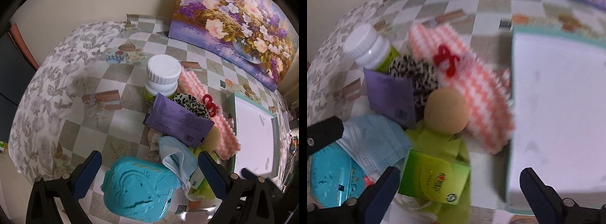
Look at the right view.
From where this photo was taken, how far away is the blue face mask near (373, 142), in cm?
It's roughly 15.2 centimetres from the lens.

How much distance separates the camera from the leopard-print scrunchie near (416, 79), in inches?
The leopard-print scrunchie near (416, 79) sits about 7.1 inches away.

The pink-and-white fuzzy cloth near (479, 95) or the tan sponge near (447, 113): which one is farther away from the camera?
That's the pink-and-white fuzzy cloth.

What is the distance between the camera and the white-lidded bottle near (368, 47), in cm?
I'd estimate 16.4 centimetres.

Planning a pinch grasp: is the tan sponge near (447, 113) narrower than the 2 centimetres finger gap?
No.

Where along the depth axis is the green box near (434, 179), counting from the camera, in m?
0.144 metres or so.

